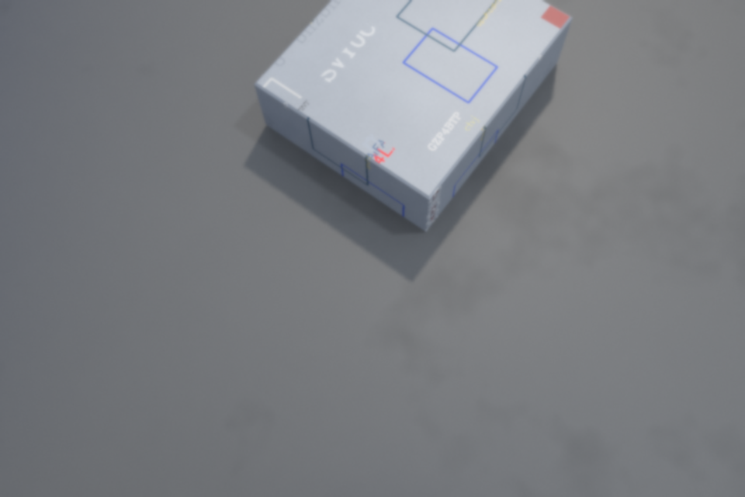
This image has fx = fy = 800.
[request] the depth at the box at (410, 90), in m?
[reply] 0.266 m
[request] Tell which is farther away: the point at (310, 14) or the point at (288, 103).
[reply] the point at (310, 14)
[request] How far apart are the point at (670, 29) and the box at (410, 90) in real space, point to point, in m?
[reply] 0.113 m
